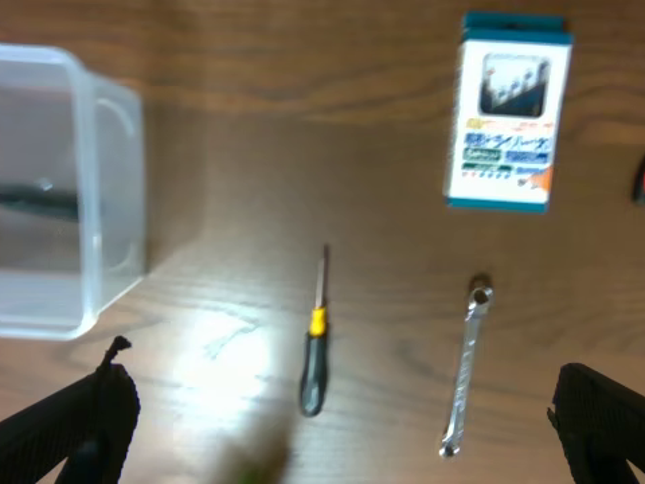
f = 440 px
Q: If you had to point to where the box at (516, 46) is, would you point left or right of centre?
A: right
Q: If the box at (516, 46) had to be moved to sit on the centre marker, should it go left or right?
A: left
